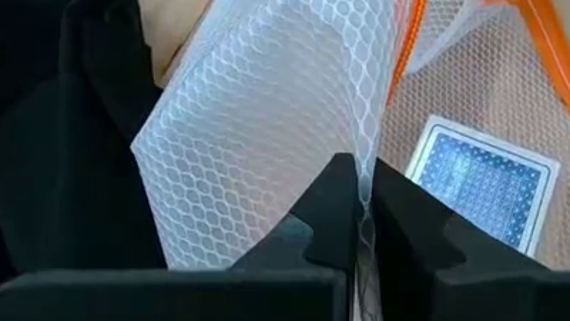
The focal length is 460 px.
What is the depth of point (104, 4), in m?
0.252
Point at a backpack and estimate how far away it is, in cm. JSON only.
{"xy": [7, 92], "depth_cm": 25.1}
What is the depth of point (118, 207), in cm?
20.3
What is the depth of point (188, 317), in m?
0.035
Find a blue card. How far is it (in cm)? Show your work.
Pixel: (489, 177)
Opposite edges: (414, 156), (546, 209)
Size in the image = sqrt((546 - 414)^2 + (209 - 156)^2) = 142 px
Actual size ≈ 7.0 cm
Distance = focal length * actual size / size in the image = 460 * 7.0 / 142 = 22.7 cm
